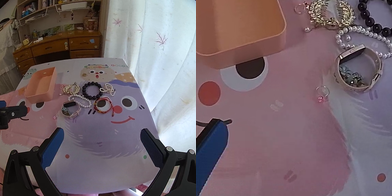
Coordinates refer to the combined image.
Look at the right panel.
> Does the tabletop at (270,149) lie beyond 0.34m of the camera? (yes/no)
No
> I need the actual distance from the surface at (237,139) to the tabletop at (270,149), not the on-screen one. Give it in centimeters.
4.5cm
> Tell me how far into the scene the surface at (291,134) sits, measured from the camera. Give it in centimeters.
26.8cm
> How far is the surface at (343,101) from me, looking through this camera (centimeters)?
27.8cm
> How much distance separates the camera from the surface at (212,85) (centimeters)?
28.1cm
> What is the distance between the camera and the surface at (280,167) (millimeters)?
258mm
